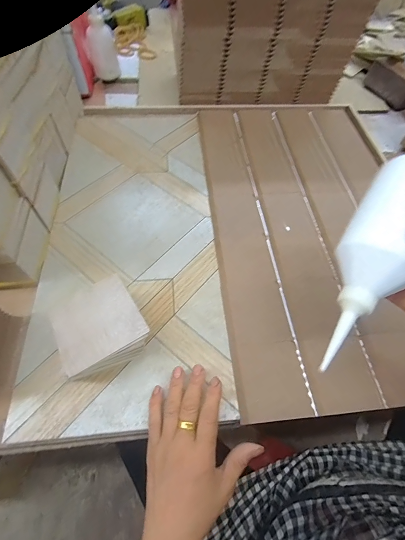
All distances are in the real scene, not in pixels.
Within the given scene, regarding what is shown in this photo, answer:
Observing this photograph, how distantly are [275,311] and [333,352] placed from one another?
137 mm

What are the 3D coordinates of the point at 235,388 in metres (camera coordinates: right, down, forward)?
(0.040, 0.141, 0.327)

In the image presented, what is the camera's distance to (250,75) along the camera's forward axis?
22.07 inches

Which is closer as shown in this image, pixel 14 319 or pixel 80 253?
pixel 14 319

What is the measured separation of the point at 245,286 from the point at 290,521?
0.28 m

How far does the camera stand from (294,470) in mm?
388

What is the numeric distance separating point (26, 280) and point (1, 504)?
831 millimetres

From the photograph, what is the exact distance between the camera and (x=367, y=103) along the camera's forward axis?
68.7 centimetres

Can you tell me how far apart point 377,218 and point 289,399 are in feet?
0.72

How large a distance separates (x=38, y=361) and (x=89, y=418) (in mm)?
94

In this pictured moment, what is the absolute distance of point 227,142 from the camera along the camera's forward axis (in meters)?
0.57

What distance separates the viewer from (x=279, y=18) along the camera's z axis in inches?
19.03

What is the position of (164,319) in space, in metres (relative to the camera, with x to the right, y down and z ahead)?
(-0.050, 0.066, 0.365)

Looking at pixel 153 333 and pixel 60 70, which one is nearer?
pixel 153 333

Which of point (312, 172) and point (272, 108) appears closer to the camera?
point (312, 172)

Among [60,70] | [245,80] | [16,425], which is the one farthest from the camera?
[245,80]

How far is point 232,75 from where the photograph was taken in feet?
1.82

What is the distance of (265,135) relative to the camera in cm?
58.9

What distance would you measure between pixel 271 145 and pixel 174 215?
0.28 meters

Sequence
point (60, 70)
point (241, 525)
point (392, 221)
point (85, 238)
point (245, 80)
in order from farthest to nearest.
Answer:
point (245, 80), point (60, 70), point (85, 238), point (241, 525), point (392, 221)

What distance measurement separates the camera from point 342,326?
0.797ft

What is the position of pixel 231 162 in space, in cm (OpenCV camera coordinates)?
(5.6, -20.9, 53.7)

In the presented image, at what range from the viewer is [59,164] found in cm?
48.5
